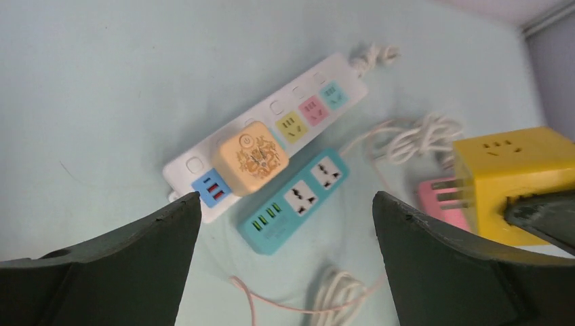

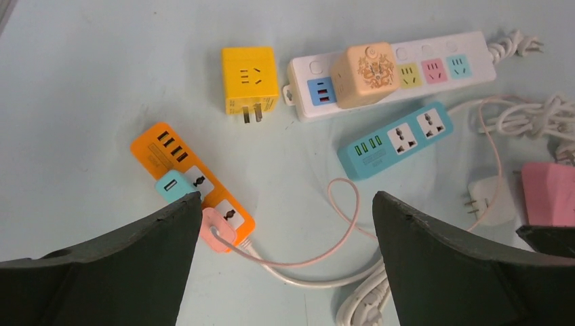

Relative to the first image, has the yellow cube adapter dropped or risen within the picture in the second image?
risen

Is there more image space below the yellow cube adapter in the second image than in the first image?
yes

